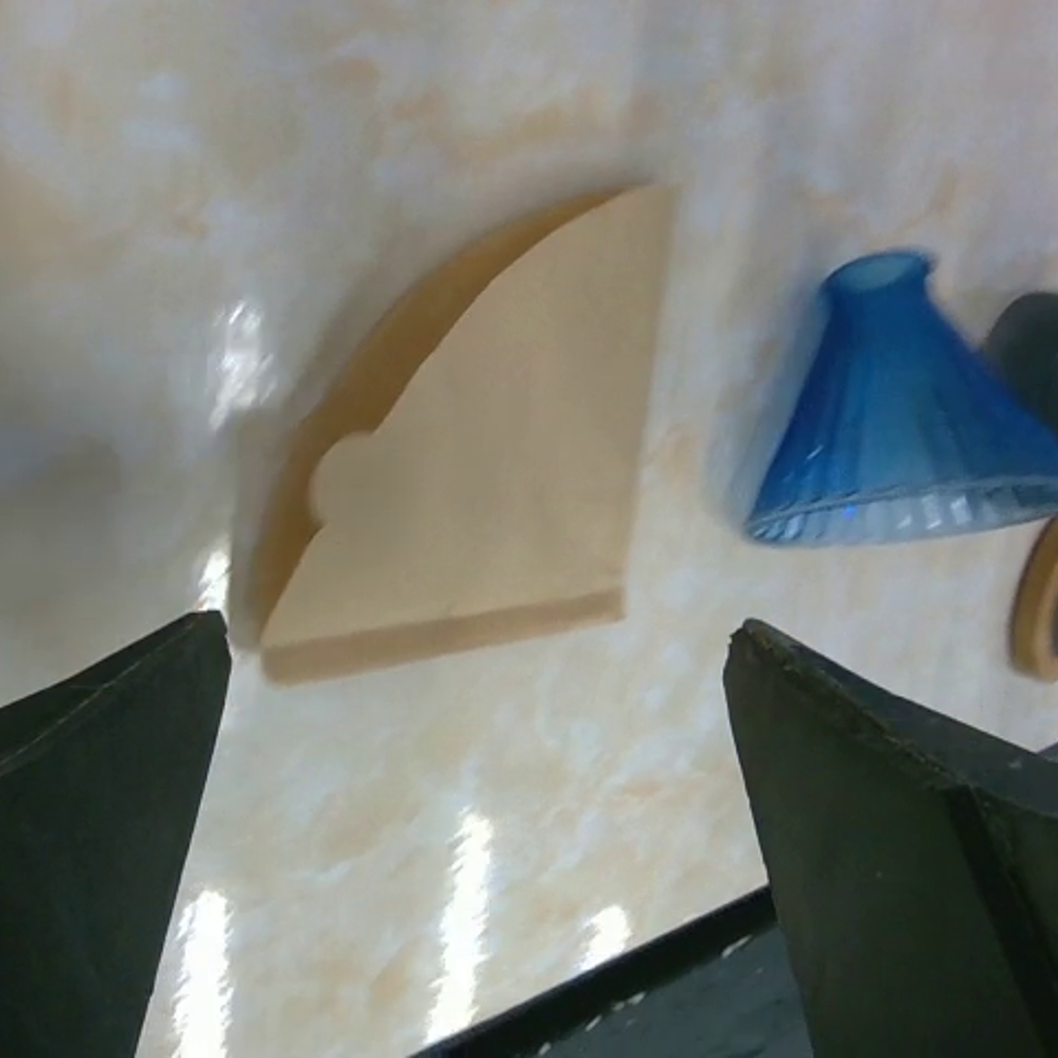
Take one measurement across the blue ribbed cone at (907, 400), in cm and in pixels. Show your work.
True size: about 8.6 cm
Edges: (889, 252), (924, 536)
Size in the image = sqrt((924 - 889)^2 + (536 - 252)^2) = 286 px
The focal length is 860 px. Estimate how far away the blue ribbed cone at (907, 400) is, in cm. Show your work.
Distance = focal length * true size / size in the image = 860 * 8.6 / 286 = 25.9 cm
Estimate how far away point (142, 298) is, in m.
0.154
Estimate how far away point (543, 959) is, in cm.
27.3
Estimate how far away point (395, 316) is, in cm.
18.6
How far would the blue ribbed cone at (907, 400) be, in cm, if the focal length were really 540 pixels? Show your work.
Distance = focal length * true size / size in the image = 540 * 8.6 / 286 = 16.2 cm
